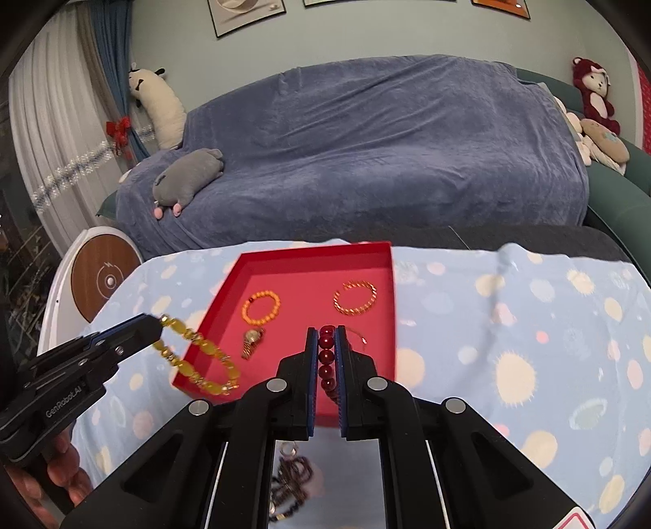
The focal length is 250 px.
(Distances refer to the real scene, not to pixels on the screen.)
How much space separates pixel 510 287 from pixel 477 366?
133 mm

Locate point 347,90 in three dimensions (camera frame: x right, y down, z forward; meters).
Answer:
(0.101, -0.913, 1.010)

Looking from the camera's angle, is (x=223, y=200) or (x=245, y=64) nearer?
(x=223, y=200)

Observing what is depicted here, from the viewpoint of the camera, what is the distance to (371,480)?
16.8cm

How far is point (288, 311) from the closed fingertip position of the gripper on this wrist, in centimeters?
22.8

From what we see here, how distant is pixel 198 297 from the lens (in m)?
0.42

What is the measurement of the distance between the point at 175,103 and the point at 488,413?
211.1cm

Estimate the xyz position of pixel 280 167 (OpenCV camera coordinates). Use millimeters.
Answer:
(-217, -497, 1087)

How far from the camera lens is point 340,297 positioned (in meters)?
0.35

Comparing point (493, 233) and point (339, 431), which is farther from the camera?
point (493, 233)

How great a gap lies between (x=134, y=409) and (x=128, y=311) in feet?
0.89

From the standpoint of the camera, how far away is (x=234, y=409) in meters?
0.07

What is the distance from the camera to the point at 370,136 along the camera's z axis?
3.304ft

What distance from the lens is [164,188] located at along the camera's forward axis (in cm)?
94.7

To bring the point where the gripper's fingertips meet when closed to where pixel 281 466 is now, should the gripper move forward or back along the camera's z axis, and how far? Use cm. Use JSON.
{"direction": "forward", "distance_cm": 6.1}

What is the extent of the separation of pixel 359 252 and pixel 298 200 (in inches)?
22.26

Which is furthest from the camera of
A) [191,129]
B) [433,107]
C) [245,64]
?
[191,129]

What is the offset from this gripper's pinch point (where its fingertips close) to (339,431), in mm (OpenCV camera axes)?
(11, 117, 83)

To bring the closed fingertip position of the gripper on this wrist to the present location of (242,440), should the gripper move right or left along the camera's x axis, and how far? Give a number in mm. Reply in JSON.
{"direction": "left", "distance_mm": 23}

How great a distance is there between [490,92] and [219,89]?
1.63 m

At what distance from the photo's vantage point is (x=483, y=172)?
2.356 ft

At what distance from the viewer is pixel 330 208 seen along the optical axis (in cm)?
84.8

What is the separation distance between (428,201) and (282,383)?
2.758 feet

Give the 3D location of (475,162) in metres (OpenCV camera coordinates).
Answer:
(0.552, -0.417, 0.757)

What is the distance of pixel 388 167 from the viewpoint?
0.81 metres

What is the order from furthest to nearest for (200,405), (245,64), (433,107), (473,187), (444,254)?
(245,64), (433,107), (473,187), (444,254), (200,405)

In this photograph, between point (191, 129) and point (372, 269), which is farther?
point (191, 129)
